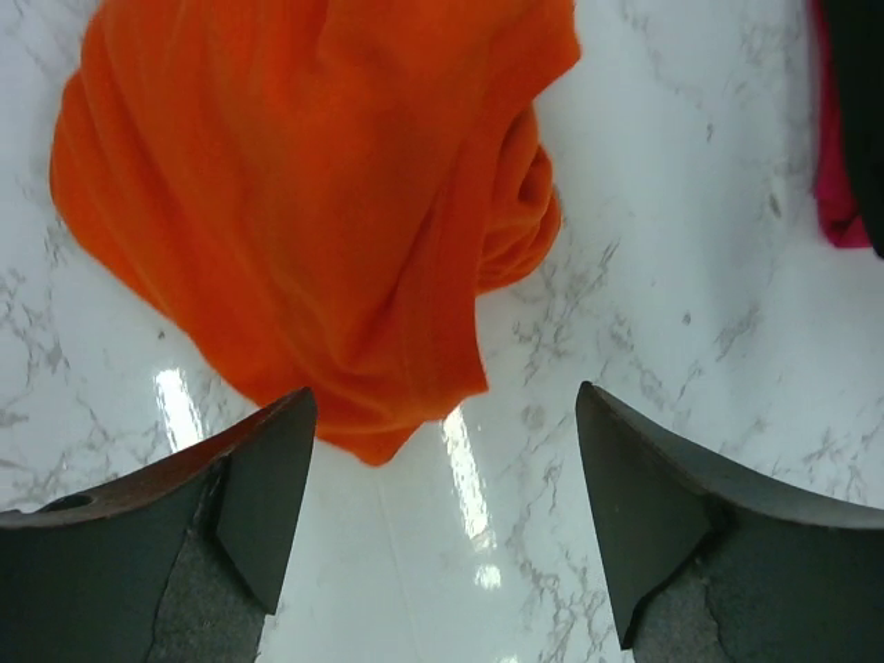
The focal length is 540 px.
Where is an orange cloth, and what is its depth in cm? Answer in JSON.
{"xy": [308, 176], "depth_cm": 15.9}
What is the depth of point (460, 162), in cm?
17.3
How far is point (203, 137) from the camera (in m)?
0.17
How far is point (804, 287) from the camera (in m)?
0.30
